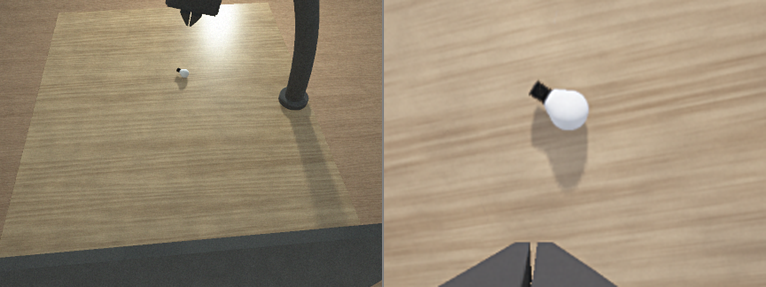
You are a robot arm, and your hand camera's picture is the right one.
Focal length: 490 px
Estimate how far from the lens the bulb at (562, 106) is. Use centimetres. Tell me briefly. Looks like 35.3 centimetres.
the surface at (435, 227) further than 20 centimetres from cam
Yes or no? Yes.
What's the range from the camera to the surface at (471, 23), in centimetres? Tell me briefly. About 37.8 centimetres.
